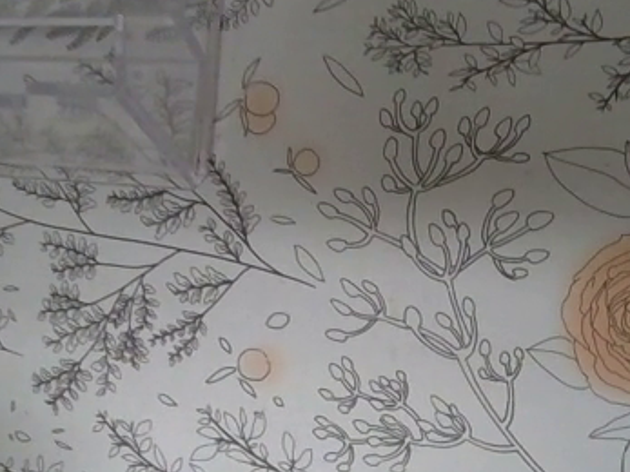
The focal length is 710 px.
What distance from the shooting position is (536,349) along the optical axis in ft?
0.57

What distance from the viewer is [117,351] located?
0.20 meters

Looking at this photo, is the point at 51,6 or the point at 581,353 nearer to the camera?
the point at 581,353

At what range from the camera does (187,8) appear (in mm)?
189

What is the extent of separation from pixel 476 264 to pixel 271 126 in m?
0.06

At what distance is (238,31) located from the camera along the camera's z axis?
0.19 m

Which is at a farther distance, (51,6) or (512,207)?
(51,6)

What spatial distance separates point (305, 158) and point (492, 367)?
0.229 ft

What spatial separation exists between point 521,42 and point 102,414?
0.485 ft

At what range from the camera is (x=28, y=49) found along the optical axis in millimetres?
200

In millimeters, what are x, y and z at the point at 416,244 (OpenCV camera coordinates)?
(25, 2, 178)

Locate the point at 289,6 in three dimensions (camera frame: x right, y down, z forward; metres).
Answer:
(-0.007, -0.058, 0.184)

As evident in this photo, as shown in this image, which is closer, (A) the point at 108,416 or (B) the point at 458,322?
(B) the point at 458,322

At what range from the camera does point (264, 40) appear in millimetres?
185

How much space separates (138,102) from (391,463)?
0.12 metres

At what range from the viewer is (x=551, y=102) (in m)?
0.17

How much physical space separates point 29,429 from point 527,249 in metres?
0.15

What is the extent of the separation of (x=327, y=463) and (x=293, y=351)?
0.03 meters

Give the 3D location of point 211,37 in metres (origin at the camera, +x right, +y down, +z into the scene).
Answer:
(-0.027, -0.052, 0.188)

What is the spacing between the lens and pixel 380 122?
0.589 ft

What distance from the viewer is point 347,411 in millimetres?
183
